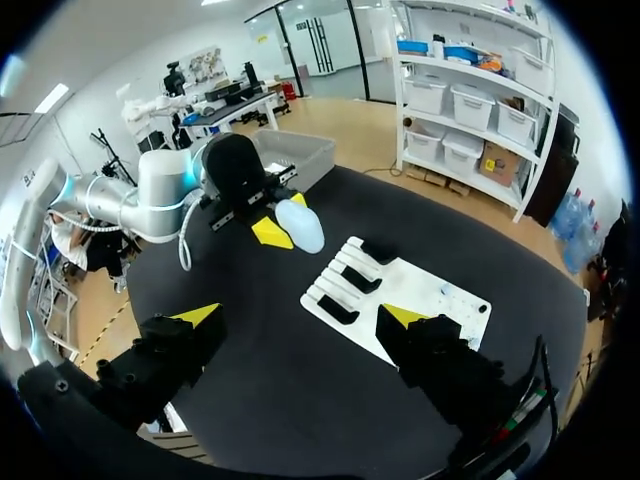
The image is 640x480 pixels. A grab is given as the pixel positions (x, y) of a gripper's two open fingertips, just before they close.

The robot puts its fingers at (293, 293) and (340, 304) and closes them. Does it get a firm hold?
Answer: No

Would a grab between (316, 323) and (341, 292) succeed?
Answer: Yes

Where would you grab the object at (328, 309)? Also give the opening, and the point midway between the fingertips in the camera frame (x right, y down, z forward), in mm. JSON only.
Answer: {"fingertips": [[329, 324], [346, 302]], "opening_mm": 42, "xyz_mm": [46, 119, 297]}

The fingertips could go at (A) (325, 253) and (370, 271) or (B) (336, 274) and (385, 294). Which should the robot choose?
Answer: B

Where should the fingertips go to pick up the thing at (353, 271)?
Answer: [[352, 294], [367, 274]]

